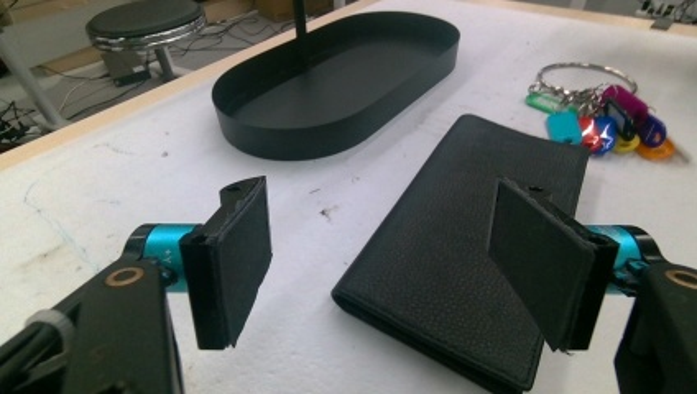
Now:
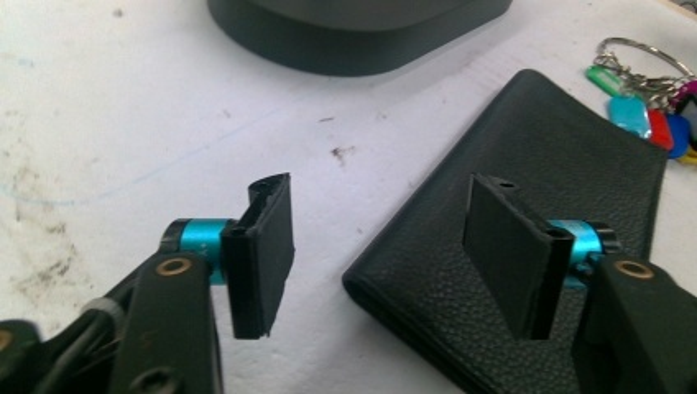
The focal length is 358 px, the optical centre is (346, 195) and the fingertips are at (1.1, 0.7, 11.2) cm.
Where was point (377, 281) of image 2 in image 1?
[361, 292]
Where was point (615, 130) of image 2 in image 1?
[543, 143]
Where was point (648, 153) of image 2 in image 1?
[572, 155]
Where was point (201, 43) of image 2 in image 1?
[221, 160]
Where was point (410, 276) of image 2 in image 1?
[391, 284]
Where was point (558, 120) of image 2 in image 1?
[495, 147]
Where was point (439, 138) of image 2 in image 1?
[402, 184]
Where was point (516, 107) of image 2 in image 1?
[460, 143]
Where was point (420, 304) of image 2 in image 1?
[406, 309]
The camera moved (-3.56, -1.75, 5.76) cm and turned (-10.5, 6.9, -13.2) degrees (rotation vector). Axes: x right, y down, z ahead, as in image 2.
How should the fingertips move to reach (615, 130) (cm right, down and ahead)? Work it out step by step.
Same point in image 1: (543, 143)
Lens distortion: small
Corrected for the turn = (543, 143) rotated by (10.5, -6.9, 13.2) degrees = (509, 120)
Shift in x = 509 - 615 = -106 px
Pixels from centre = 509 - 346 = 163 px
Depth = (focal length · move right - pixels from centre · move ahead) / shift = (358 · (-3.56) - 163 · 5.76) / (-106) = (-1274.48 - 938.88) / (-106) = -2213.36 / (-106) = 20.9 cm
Right of the camera ≈ 15.9 cm
Down from the camera ≈ -3.8 cm
From the fingertips = (right, down, depth) - fingertips = (15.9, -3.8, 20.9) - (1.1, 0.7, 11.2) = (14.8, -4.5, 9.7) cm
Between the fingers? no
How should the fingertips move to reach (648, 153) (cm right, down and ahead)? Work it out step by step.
Same point in image 1: (572, 155)
Lens distortion: small
Corrected for the turn = (572, 155) rotated by (10.5, -6.9, 13.2) degrees = (531, 139)
Shift in x = 531 - 648 = -117 px
Pixels from centre = 531 - 346 = 185 px
Depth = (focal length · move right - pixels from centre · move ahead) / shift = (358 · (-3.56) - 185 · 5.76) / (-117) = (-1274.48 - 1065.6) / (-117) = -2340.08 / (-117) = 20.0 cm
Right of the camera ≈ 17.1 cm
Down from the camera ≈ -2.4 cm
From the fingertips = (right, down, depth) - fingertips = (17.1, -2.4, 20.0) - (1.1, 0.7, 11.2) = (16.0, -3.1, 8.8) cm
Between the fingers? no
